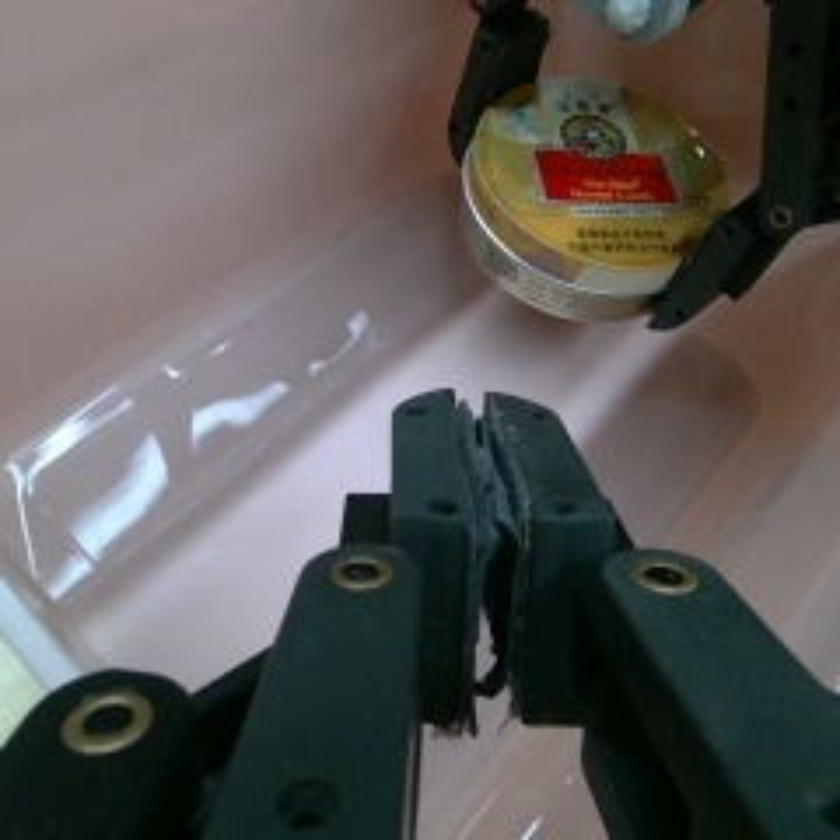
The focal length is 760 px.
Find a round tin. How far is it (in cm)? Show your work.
Pixel: (593, 176)
Opposite edges: (485, 120), (673, 266)
Span in pixels = sqrt((673 - 485)^2 + (266 - 120)^2) = 238 px
True span ≈ 6.2 cm
Depth = focal length * true span / span in pixels = 760 * 6.2 / 238 = 19.8 cm
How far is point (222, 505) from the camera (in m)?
0.206
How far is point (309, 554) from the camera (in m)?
0.203
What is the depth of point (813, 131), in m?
0.151
